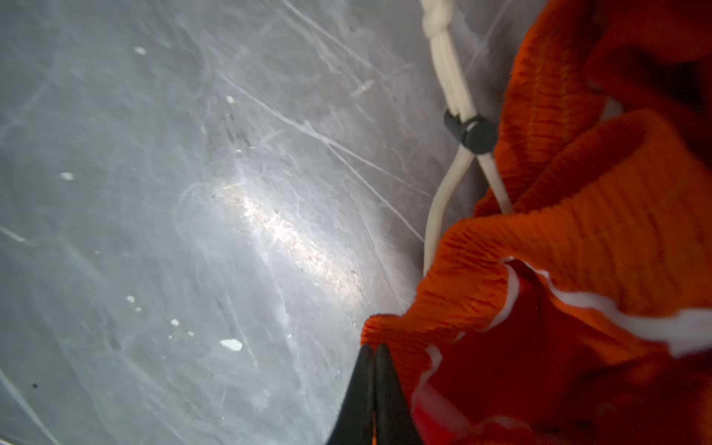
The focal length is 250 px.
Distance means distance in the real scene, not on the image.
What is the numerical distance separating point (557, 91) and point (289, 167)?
0.390 ft

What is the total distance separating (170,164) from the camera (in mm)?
123

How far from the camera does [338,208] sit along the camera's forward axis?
13.1cm

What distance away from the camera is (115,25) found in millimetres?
104

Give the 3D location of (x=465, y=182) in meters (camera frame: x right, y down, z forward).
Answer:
(0.047, -0.015, 0.127)

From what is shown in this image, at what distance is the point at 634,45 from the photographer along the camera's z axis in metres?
0.084

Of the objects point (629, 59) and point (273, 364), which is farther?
point (273, 364)

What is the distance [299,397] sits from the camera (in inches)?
6.99

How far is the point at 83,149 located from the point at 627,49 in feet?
0.760

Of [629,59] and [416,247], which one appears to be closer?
[629,59]

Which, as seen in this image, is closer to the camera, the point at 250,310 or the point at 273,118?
the point at 273,118

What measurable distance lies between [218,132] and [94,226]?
88mm

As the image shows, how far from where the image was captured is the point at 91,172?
0.124 metres

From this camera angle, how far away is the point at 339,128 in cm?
11.8

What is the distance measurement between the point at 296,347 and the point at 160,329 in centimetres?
8.5

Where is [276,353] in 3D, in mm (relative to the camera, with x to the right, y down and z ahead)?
(-63, 86, 164)

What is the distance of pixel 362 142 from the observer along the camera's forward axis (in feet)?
0.393
